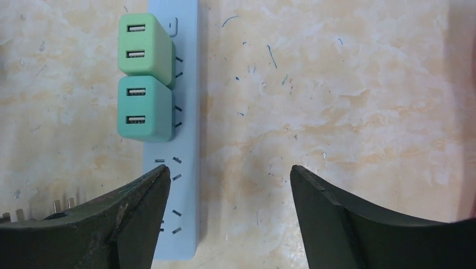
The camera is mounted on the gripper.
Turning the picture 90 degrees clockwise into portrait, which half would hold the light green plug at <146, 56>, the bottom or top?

top

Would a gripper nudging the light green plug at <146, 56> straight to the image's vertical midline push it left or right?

right

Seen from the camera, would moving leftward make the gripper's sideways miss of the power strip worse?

no

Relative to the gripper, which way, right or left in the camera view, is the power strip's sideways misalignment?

left

